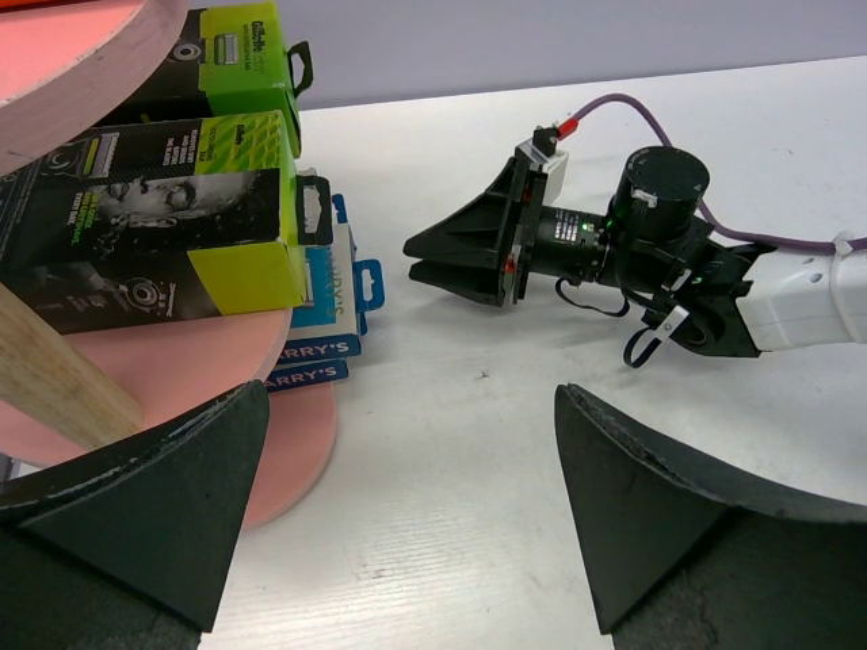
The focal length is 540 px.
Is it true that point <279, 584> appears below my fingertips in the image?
Yes.

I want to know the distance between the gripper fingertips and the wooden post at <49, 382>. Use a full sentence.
The wooden post at <49, 382> is located 14.3 centimetres from the end effector's fingertips.

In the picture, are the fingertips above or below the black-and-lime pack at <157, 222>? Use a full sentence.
The fingertips appear below the black-and-lime pack at <157, 222> in the picture.

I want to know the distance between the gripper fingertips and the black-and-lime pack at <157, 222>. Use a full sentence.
The black-and-lime pack at <157, 222> is located 17.3 centimetres from the end effector's fingertips.

